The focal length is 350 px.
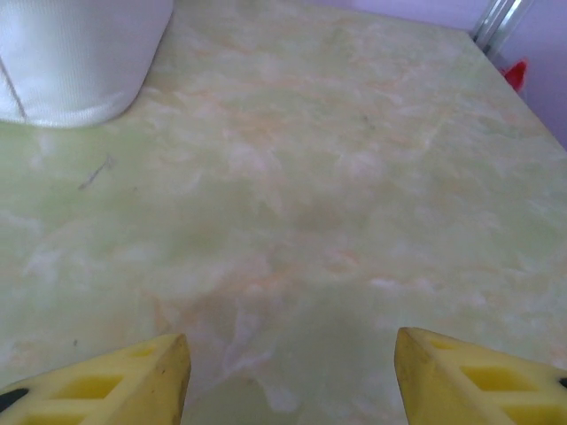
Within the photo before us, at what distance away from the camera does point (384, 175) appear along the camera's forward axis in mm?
233

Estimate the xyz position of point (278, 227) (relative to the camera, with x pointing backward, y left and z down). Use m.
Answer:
(-0.189, 0.004, 0.008)

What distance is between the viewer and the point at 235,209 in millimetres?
191

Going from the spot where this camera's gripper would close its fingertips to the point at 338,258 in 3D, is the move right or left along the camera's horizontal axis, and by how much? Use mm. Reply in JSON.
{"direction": "right", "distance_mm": 26}

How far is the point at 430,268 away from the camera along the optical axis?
0.191m

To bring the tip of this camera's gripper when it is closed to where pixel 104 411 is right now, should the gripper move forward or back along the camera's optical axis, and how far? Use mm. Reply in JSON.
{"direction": "back", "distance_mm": 35}

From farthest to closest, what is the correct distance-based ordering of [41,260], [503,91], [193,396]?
[503,91]
[41,260]
[193,396]

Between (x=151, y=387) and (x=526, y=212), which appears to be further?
(x=526, y=212)

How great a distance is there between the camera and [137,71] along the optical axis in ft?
0.751

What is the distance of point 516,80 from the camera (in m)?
0.423

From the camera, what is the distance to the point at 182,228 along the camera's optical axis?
177 mm

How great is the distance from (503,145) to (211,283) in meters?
0.268

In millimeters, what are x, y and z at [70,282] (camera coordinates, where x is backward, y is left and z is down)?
(-149, 94, 30)

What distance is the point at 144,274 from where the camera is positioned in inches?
6.20

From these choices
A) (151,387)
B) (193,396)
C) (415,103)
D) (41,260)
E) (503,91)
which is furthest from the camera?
(503,91)

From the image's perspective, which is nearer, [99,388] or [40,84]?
[99,388]

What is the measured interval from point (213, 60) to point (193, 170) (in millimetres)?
129

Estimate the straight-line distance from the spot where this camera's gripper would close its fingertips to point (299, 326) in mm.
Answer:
65

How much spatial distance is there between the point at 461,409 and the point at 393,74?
1.067ft

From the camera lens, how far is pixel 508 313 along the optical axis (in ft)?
0.597

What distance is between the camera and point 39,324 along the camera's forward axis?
13.6 centimetres

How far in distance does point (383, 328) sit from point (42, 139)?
21.2 centimetres

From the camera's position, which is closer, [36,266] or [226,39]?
[36,266]

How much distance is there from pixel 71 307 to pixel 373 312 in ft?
0.441

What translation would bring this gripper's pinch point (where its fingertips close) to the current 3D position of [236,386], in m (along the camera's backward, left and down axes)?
(-0.043, 0.021, 0.032)

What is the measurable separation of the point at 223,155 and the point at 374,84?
172 millimetres

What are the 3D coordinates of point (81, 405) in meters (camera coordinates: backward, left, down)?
(-0.059, 0.036, 0.034)
